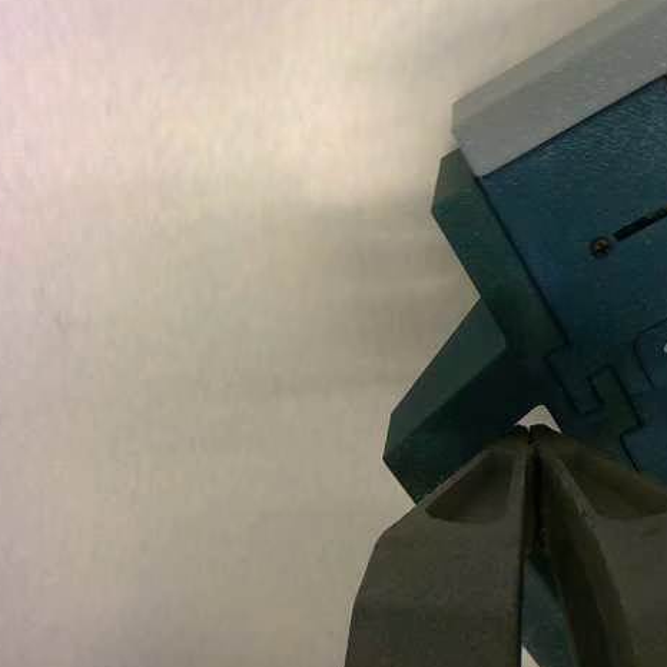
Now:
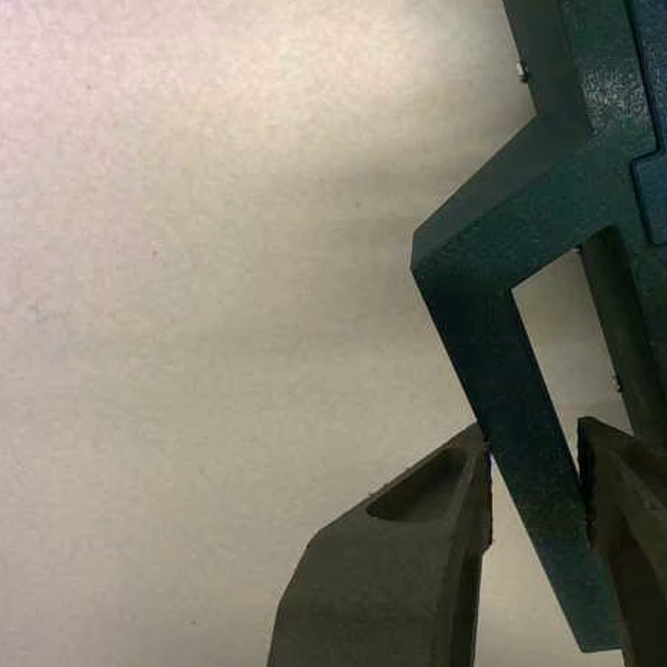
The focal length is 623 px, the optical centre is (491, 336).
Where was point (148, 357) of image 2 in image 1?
[155, 375]
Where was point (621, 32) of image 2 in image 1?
moved
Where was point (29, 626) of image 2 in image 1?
[39, 629]
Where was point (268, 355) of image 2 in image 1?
[267, 378]
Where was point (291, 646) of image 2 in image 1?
on the gripper
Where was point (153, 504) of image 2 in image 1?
[157, 517]
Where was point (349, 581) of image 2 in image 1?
on the gripper
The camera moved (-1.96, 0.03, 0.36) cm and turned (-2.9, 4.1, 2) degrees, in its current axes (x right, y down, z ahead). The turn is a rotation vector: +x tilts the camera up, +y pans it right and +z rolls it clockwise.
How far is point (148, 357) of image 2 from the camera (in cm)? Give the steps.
In image 1: (155, 375)
Lens distortion: small
Corrected for the turn = (155, 375) rotated by (2.9, -4.1, -2) degrees = (97, 357)
Disparity in x = 97 - 148 = -51 px
Pixels from centre = 97 - 491 = -394 px
Depth = (focal length · move right - pixels from centre · move ahead) / disparity = (623 · (-1.96) - (-394) · 0.36) / (-51) = (-1221.08 - (-141.84)) / (-51) = -1079.24 / (-51) = 21.2 cm
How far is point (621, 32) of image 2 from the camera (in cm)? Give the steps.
In image 1: it moved, so can't triangulate
Depth by eye ≈ 9.7 cm
